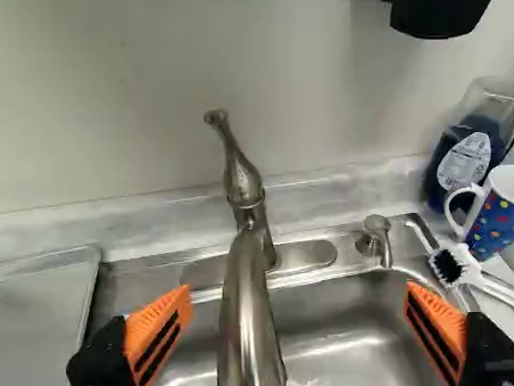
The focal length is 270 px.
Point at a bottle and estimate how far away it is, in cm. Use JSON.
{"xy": [474, 141], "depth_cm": 37.7}
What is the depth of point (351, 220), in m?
0.510
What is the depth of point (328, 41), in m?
0.317
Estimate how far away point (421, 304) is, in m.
0.153
